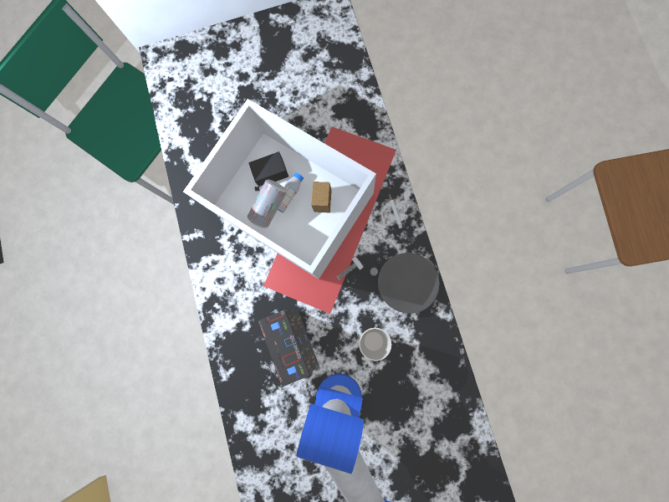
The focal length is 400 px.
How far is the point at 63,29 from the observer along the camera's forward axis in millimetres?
1520

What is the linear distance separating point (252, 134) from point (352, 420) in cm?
83.2

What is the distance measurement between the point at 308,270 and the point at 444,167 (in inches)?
55.76

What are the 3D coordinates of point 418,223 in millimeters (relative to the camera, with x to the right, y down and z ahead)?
(244, -79, 1161)

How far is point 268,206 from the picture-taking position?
3.565 feet

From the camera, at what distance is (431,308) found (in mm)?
1122

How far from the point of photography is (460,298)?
6.675 ft

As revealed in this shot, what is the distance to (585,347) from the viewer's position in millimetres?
1964

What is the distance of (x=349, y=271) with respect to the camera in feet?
3.708

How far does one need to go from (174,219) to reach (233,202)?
1140 mm

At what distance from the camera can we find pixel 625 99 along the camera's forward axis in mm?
2143

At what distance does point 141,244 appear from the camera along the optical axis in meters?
2.174

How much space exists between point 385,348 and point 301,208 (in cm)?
46.6

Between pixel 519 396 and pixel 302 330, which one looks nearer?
pixel 302 330

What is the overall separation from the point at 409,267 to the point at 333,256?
0.721ft

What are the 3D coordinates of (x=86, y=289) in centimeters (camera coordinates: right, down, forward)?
(-133.5, 20.5, 215.4)

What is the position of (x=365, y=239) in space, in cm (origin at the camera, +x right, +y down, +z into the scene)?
(8.9, -3.3, 116.3)

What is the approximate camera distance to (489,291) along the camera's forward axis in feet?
6.665

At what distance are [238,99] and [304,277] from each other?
59.7 centimetres

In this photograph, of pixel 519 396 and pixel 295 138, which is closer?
pixel 295 138

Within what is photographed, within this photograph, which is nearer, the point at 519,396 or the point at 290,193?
the point at 290,193
